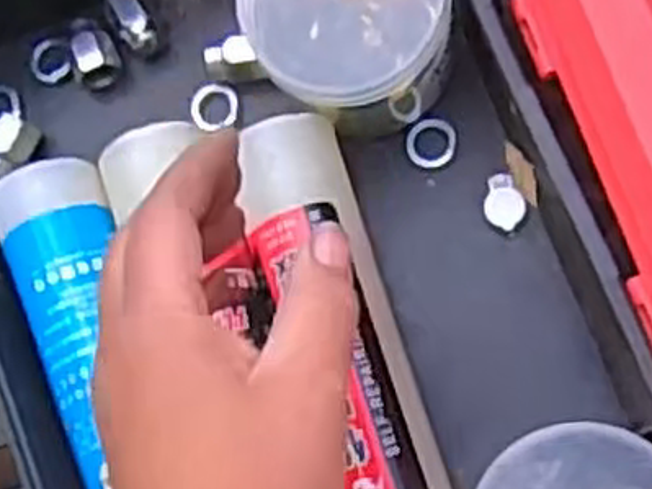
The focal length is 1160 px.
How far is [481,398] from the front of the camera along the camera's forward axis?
47.3 cm

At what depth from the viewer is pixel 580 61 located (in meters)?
0.439

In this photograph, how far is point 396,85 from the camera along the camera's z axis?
18.59 inches

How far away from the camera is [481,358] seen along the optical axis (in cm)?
47.8

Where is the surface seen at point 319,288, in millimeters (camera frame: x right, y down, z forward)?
(-2, 13, 329)

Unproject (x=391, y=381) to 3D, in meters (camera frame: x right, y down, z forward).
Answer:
(0.026, 0.053, 0.445)

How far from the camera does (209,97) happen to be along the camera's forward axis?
52.1 centimetres

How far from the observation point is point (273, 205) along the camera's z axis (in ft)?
1.532

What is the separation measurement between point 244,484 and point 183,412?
2.5cm

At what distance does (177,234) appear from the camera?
33.1 centimetres

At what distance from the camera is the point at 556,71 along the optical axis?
44.1 cm

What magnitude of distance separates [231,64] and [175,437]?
0.244 metres

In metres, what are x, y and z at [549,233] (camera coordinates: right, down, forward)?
(0.094, -0.004, 0.487)

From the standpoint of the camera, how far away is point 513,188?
492mm
